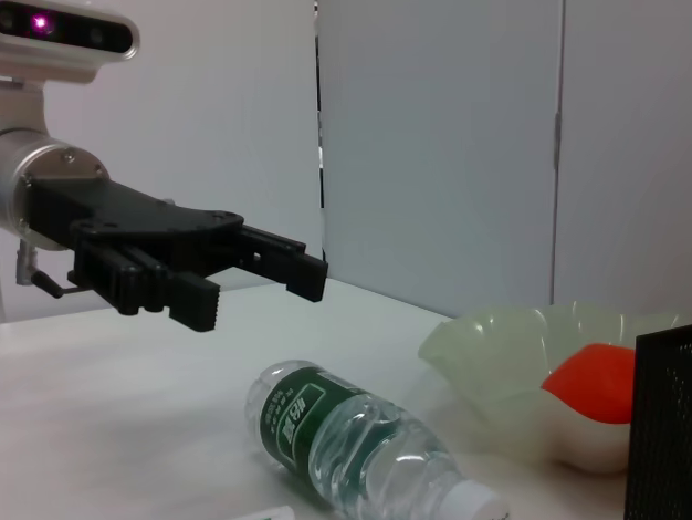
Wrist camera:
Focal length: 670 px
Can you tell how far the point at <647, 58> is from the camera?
0.497 meters
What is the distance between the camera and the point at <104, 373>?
0.578 meters
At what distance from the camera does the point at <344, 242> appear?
0.890 meters
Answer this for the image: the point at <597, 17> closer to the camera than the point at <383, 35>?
yes
